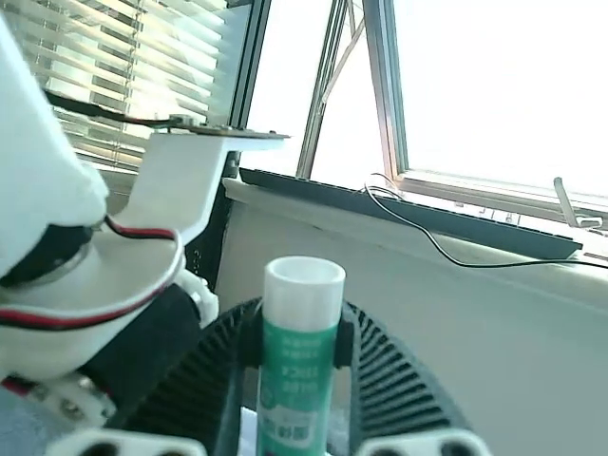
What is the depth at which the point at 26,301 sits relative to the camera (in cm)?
10.2

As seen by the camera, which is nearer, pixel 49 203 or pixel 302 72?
pixel 49 203

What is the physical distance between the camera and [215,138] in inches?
5.40

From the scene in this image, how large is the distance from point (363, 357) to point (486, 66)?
757mm

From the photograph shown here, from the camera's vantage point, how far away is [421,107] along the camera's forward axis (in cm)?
84.7

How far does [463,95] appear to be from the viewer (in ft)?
2.562

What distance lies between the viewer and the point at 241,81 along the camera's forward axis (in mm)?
649

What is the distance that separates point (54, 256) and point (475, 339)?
393 millimetres

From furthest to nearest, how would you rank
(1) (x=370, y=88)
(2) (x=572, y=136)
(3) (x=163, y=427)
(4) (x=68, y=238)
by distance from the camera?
(1) (x=370, y=88)
(2) (x=572, y=136)
(4) (x=68, y=238)
(3) (x=163, y=427)

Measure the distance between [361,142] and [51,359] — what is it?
0.799 metres

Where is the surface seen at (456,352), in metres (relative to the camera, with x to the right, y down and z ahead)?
(0.141, 0.124, 0.430)

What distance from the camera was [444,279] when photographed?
1.413 feet

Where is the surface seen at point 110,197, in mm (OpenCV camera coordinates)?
(-276, -43, 580)

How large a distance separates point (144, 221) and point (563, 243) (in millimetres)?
340

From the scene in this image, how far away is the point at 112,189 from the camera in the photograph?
0.581m

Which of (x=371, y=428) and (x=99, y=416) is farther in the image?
(x=99, y=416)

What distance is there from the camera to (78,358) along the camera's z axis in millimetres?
105

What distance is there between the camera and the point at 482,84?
2.460 feet

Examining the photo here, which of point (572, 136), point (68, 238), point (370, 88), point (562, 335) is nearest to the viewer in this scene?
point (68, 238)

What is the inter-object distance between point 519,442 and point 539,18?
0.599 metres

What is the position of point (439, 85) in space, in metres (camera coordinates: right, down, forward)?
(0.232, -0.267, 0.804)

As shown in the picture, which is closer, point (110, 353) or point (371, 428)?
point (371, 428)
